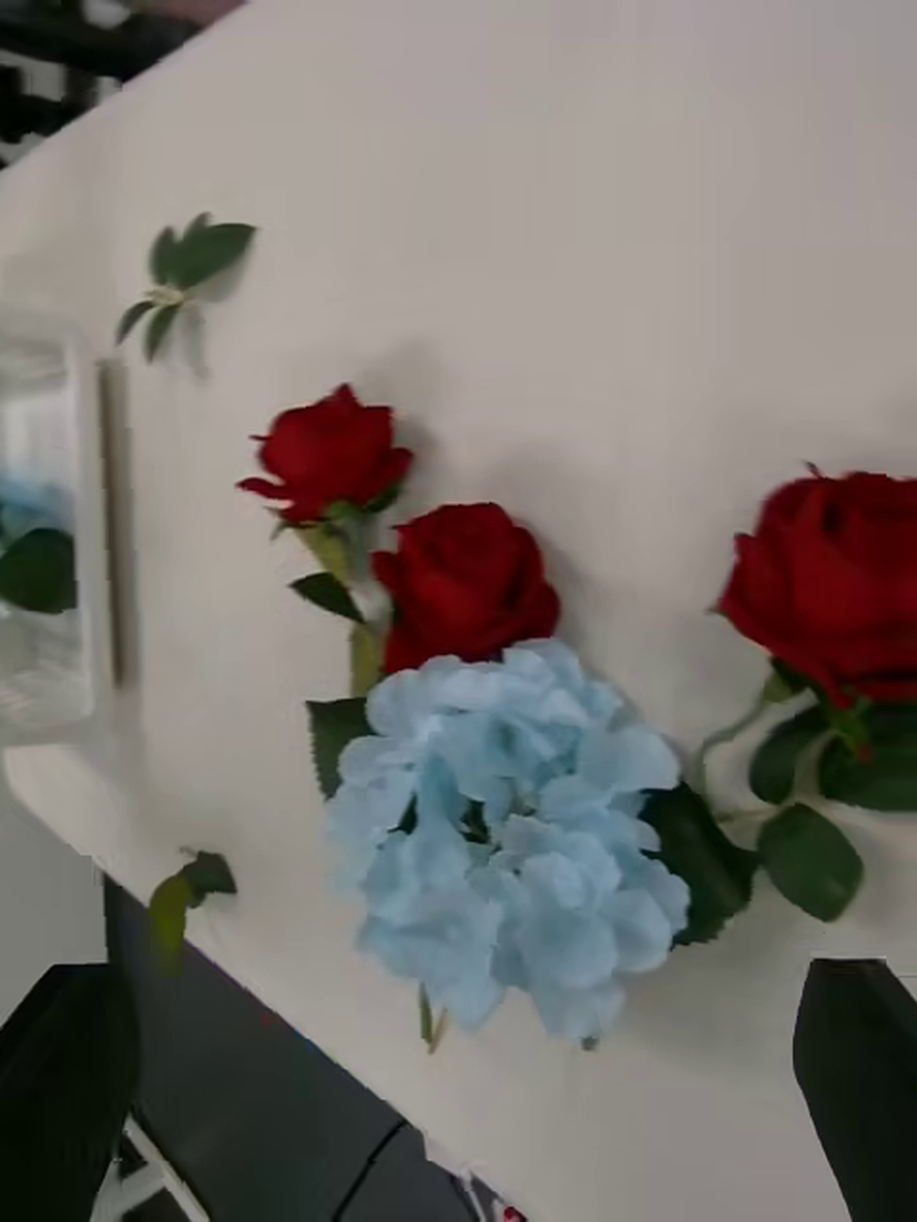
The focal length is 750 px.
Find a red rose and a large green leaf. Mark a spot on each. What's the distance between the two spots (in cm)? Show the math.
Red rose: at (472, 583), depth ≈ 33.4 cm
Large green leaf: at (807, 860), depth ≈ 27.1 cm
Gap across the image ≈ 15.8 cm
Depth gap = 33.4 - 27.1 = 6.3 cm
Distance = √(gap across the image² + depth gap²) = √(15.8² + 6.3²) = 17.0 cm
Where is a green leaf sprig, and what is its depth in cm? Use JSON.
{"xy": [176, 270], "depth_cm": 55.9}
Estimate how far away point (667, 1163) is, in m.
0.365
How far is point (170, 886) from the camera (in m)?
0.631
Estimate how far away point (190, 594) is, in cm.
61.0
